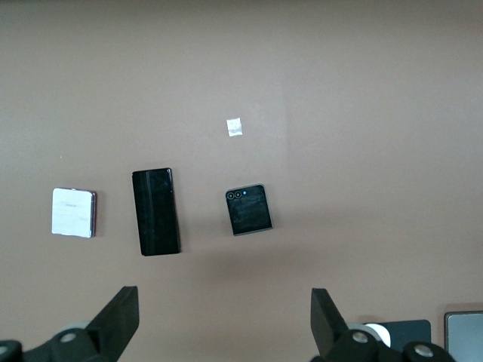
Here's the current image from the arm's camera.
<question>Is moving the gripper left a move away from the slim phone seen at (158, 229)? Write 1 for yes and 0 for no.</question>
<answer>0</answer>
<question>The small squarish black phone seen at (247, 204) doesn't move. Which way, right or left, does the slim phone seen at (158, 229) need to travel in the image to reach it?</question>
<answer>Right.</answer>
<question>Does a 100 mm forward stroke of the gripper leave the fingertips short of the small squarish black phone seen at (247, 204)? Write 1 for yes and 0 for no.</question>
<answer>1</answer>
